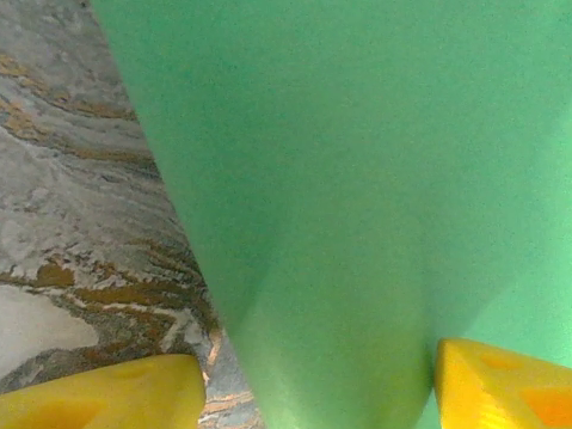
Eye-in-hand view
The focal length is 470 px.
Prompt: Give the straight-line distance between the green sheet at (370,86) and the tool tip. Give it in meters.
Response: 0.055 m in a straight line.

